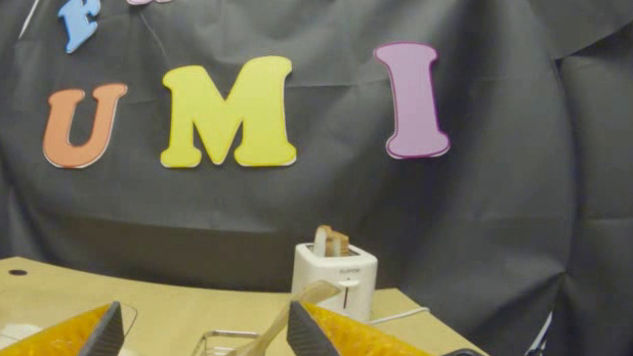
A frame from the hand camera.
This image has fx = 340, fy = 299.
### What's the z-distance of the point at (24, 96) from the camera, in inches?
33.8 in

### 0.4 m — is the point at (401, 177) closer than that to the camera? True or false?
false

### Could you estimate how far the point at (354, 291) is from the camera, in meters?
0.543 m

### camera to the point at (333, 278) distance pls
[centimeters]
54.3 cm

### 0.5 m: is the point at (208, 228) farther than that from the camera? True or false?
true

